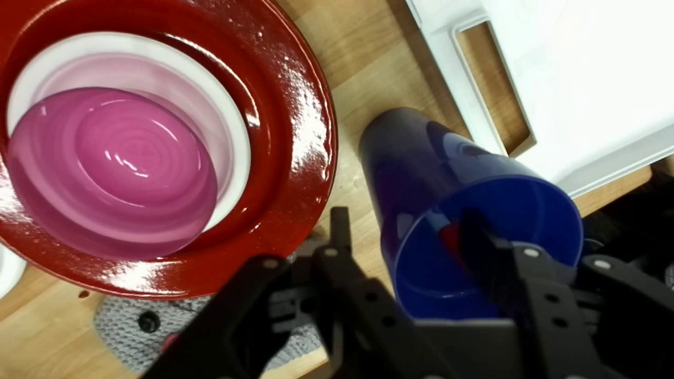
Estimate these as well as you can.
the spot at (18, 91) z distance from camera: 23.8 centimetres
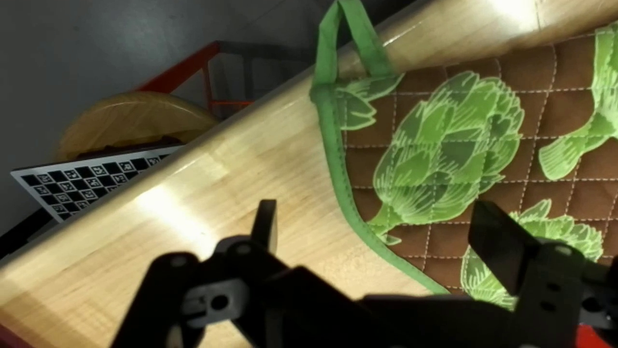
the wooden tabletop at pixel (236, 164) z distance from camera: 19.8 centimetres
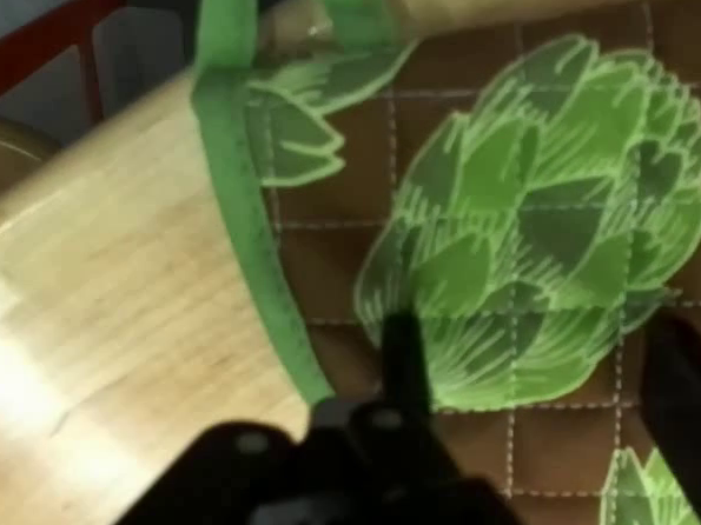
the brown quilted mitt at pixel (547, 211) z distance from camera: 15.0 centimetres
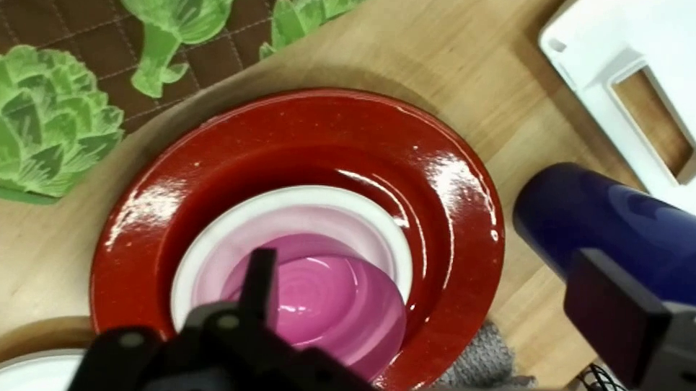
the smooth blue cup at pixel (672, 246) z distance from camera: 26.0 centimetres
